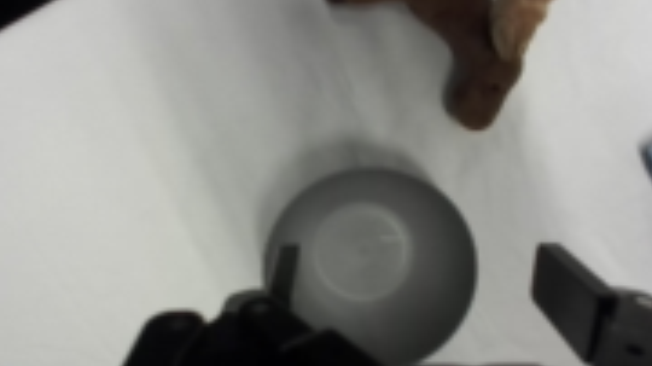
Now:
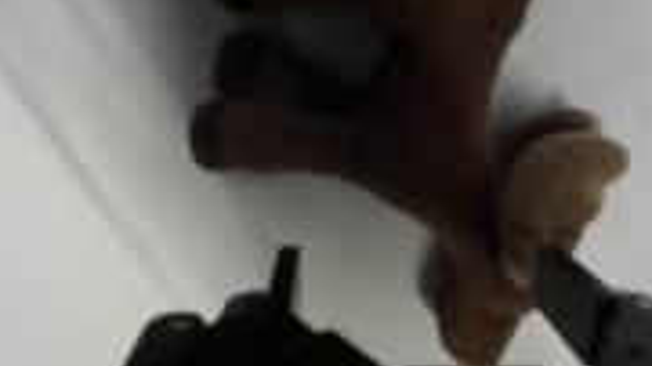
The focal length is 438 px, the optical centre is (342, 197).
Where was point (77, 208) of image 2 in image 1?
[249, 35]
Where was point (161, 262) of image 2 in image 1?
[290, 73]
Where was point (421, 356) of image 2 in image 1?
[440, 152]
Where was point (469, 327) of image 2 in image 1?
[469, 100]
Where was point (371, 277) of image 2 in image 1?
[412, 93]
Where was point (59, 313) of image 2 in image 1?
[226, 102]
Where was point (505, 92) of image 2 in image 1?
out of view
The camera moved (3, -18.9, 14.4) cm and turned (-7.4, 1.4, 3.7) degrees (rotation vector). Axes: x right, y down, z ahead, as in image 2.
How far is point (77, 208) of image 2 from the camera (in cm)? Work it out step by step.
Match in image 1: (249, 35)
Lens distortion: small
Corrected for the turn = (249, 35) rotated by (7.4, -1.4, -3.7) degrees = (219, -27)
Disparity in y = -27 - 208 = -235 px
Pixels from centre = -27 - 197 = -224 px
Depth = (focal length * move down - pixels from centre * move ahead) / disparity = (438 * (-18.9) - (-224) * 14.4) / (-235) = (-8278.2 - (-3225.6)) / (-235) = -5052.6 / (-235) = 21.5 cm
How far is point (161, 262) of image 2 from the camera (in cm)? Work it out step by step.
Match in image 1: (290, 73)
Lens distortion: small
Corrected for the turn = (290, 73) rotated by (7.4, -1.4, -3.7) degrees = (266, 13)
Disparity in y = 13 - 262 = -249 px
Pixels from centre = 13 - 197 = -184 px
Depth = (focal length * move down - pixels from centre * move ahead) / disparity = (438 * (-18.9) - (-184) * 14.4) / (-249) = (-8278.2 - (-2649.6)) / (-249) = -5628.6 / (-249) = 22.6 cm
